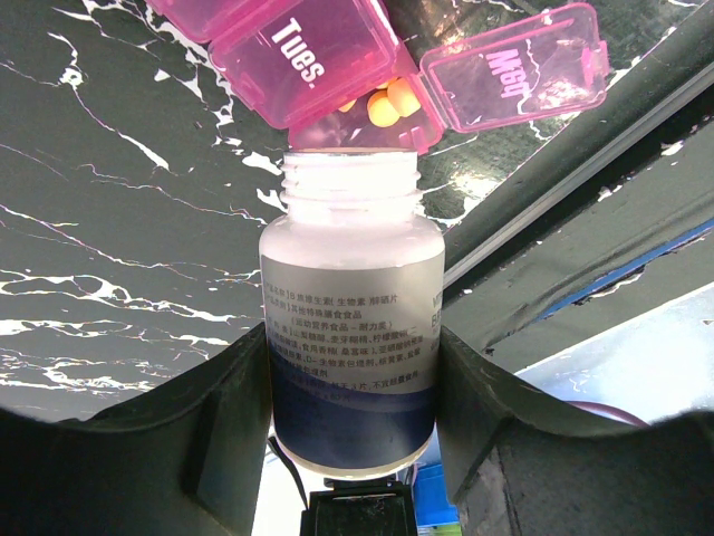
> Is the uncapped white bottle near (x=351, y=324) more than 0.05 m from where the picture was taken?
Yes.
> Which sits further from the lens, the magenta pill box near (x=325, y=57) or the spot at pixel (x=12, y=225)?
Of the spot at pixel (x=12, y=225) and the magenta pill box near (x=325, y=57), the one with the larger depth is the spot at pixel (x=12, y=225).
